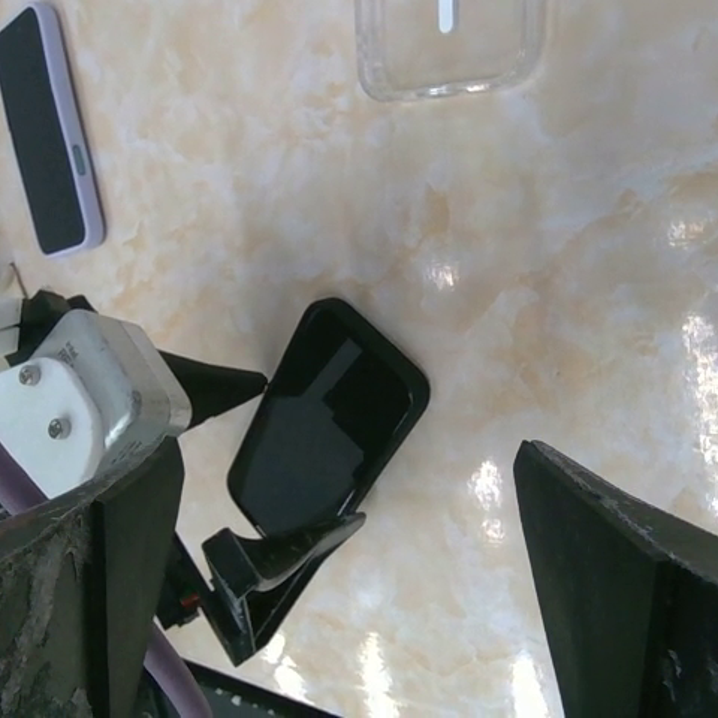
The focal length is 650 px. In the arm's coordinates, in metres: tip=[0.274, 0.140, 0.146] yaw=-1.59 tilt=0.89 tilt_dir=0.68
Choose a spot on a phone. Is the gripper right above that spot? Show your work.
Phone: at (27, 48)
Going straight down, the gripper lands at: (565, 354)
Gap right in the image ≈ -0.348 m
Gap up in the image ≈ 0.151 m
Image right, in the arm's axes = (cos(yaw), sin(yaw)) = (cos(-1.59), sin(-1.59)) = (-0.019, -1.000)
Image up, in the arm's axes = (-sin(yaw), cos(yaw)) = (1.000, -0.019)
Move = gap right · image right + gap up · image up = -0.348 · (-0.019, -1.000) + 0.151 · (1.000, -0.019) = (0.158, 0.345) m
Goal = tip + move = (0.274, 0.140) + (0.158, 0.345) = (0.432, 0.485) m
Length of the move = √(0.158² + 0.345²) = 0.379 m
Lined up (within 0.02 m)? 0.379 ≥ 0.02, so no
